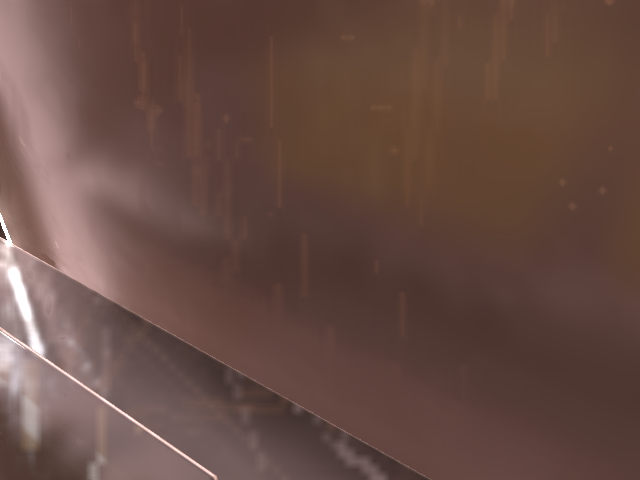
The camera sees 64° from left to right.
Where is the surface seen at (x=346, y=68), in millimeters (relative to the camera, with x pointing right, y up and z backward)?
(7, 45, -132)

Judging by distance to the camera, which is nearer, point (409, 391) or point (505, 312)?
point (505, 312)

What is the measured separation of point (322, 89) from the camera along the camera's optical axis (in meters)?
0.140

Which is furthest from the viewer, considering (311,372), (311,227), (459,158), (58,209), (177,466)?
(58,209)

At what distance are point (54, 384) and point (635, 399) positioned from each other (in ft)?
0.432

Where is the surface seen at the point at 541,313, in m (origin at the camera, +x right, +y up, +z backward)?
(0.058, -0.019, -0.132)

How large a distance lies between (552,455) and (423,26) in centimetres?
12.7

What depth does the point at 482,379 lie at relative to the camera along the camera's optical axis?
15.3 centimetres

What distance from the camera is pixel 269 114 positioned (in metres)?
0.155

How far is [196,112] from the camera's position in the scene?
0.173 meters

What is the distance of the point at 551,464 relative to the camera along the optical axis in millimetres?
153

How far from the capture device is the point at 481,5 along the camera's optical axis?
0.107 metres

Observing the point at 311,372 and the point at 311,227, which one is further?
the point at 311,372

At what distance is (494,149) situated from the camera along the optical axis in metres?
0.119

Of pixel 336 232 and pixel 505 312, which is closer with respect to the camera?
pixel 505 312

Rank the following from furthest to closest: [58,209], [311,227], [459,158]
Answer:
[58,209] > [311,227] > [459,158]

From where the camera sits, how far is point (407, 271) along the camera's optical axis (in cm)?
15.1

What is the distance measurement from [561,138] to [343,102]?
56mm

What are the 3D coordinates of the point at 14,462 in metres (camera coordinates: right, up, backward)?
(-0.043, -0.031, -0.072)

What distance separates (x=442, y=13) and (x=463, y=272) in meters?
0.066

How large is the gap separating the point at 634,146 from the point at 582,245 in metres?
0.025

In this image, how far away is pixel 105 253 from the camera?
10.27 inches

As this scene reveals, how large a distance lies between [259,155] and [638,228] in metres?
0.107
